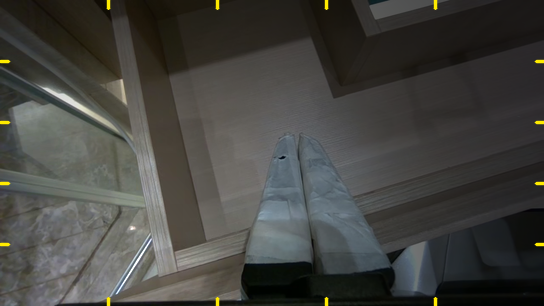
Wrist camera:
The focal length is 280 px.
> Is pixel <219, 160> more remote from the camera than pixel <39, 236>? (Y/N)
N
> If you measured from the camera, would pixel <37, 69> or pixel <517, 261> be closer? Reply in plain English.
It looks like pixel <37, 69> is nearer.
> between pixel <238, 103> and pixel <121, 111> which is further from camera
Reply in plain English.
Pixel <121, 111>, by depth.
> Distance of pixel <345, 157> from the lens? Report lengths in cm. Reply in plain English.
It's 39.0 cm away.
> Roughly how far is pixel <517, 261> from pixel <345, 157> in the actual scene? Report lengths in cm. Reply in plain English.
About 27.0 cm apart.
